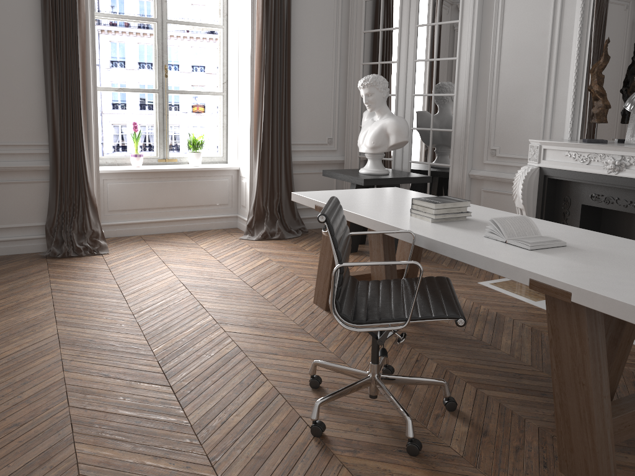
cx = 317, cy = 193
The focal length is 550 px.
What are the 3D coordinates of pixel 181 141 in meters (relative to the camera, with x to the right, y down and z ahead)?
(-2.21, -0.84, 8.90)

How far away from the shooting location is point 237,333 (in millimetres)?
3245

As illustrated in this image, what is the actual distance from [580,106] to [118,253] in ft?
13.4

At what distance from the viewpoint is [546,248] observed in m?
2.39

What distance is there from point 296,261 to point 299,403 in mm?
2389

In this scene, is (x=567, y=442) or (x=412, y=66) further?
(x=412, y=66)

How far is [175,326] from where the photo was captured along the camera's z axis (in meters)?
3.33

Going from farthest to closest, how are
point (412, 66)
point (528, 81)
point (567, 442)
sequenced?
point (412, 66), point (528, 81), point (567, 442)

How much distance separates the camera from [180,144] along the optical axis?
8901mm

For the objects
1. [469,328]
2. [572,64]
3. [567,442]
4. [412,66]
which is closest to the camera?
[567,442]

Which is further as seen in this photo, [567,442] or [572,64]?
[572,64]

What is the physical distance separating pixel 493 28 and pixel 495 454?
3762 mm

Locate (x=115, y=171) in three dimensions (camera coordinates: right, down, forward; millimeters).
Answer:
(-2004, -219, 5426)

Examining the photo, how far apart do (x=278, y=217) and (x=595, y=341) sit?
4.06 metres

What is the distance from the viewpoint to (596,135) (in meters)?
4.19

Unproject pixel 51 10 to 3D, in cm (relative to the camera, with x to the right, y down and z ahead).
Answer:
(-226, -155, 466)

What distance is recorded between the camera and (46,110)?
476 cm

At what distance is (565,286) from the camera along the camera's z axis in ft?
6.25

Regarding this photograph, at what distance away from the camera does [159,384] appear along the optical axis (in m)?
2.62

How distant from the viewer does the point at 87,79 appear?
487 cm

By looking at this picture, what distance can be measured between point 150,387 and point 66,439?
47cm

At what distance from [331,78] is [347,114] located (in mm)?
435

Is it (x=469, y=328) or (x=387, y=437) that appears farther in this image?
(x=469, y=328)
